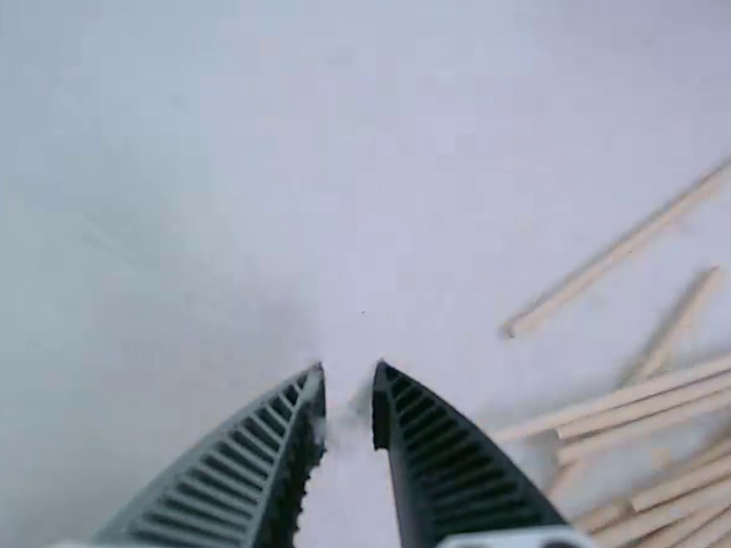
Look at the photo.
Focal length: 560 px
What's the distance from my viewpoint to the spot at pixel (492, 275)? 21 cm
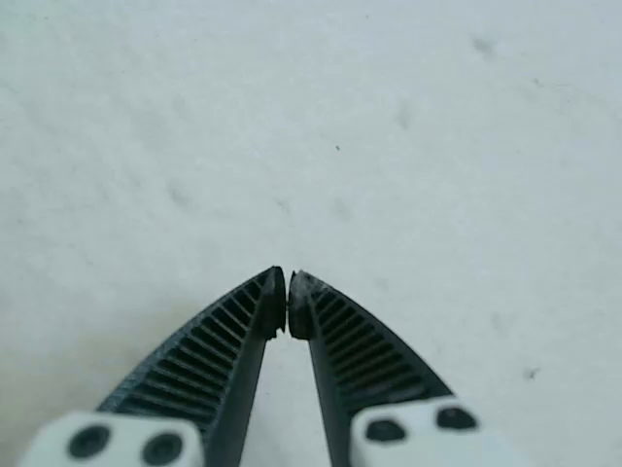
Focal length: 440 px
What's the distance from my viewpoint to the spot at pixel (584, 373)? 19 cm
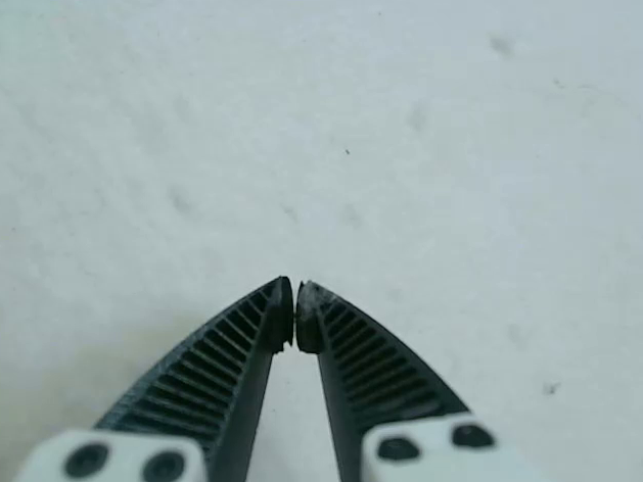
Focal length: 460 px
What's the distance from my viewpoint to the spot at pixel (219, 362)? 10 cm
